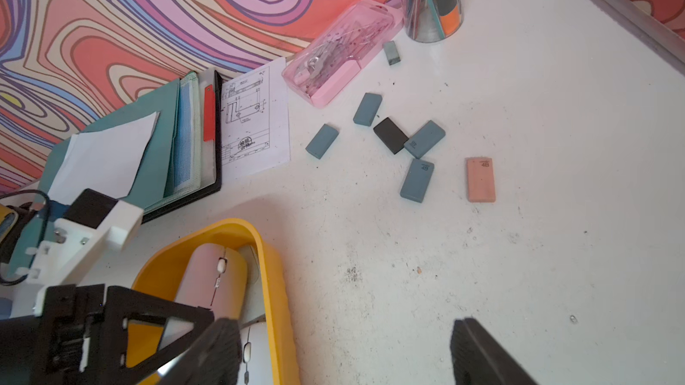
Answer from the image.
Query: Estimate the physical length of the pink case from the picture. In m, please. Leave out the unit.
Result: 0.201
